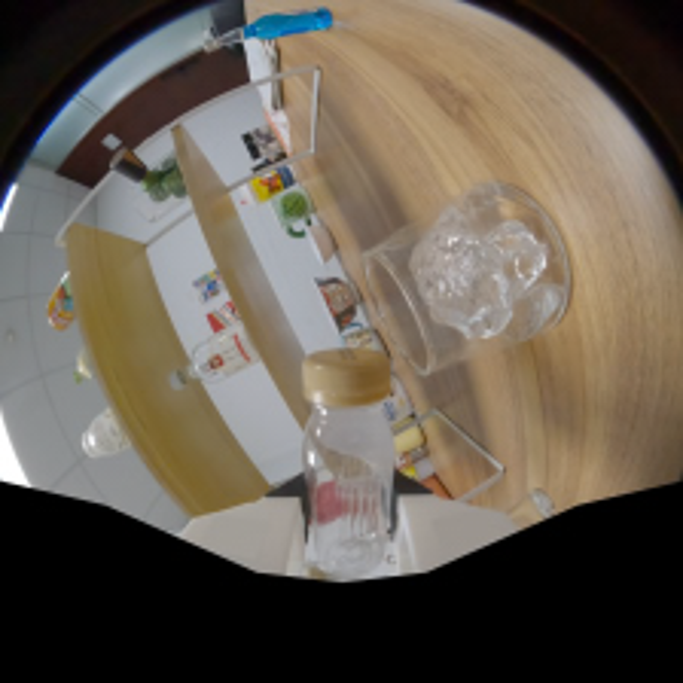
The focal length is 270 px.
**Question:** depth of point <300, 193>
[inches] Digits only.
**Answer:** 22.4

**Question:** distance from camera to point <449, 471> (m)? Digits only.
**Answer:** 0.524

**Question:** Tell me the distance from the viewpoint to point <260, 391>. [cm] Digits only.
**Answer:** 205.1

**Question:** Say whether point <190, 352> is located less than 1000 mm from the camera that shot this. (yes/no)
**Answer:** No

